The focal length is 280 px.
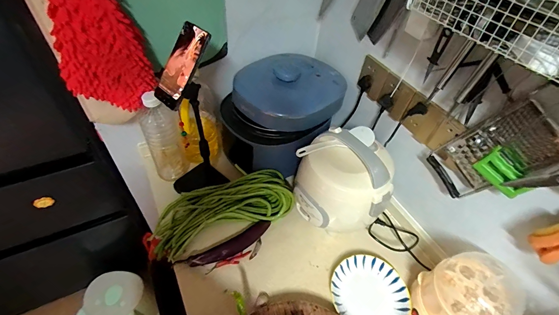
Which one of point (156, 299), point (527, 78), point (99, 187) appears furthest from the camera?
point (156, 299)

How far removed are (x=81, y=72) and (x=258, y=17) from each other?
446 mm

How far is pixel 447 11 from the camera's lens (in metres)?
0.381

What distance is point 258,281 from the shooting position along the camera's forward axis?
2.167 ft

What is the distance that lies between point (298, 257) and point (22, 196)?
83.5 centimetres

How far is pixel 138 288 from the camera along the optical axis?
3.863ft

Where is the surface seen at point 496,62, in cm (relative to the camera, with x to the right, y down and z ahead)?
(35.1, -15.4, 45.8)

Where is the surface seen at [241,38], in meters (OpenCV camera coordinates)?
(-0.105, -0.330, 0.784)

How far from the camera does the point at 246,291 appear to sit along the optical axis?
0.648 meters

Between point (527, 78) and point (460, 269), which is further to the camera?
point (460, 269)

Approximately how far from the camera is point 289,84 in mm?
761

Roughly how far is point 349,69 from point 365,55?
72mm

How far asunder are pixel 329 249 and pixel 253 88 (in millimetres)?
459

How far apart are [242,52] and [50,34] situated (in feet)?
1.431

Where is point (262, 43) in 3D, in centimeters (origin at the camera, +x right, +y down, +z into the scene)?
(-5.0, -32.9, 82.0)

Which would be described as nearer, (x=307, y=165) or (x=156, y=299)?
(x=307, y=165)

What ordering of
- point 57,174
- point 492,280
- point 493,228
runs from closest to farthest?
point 492,280, point 493,228, point 57,174

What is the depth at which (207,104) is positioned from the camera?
0.813 m

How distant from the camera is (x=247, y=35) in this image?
784 mm

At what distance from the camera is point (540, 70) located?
313mm

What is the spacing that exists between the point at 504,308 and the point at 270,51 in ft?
2.615

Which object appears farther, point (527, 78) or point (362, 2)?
point (362, 2)

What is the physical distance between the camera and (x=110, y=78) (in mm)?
591
